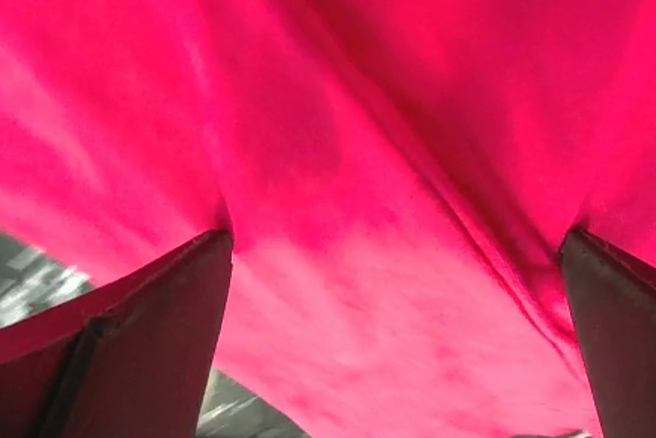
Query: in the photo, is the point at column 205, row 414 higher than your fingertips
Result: no
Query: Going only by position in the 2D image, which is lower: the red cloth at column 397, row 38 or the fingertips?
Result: the fingertips
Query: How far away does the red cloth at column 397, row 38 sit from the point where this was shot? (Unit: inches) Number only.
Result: 4.4
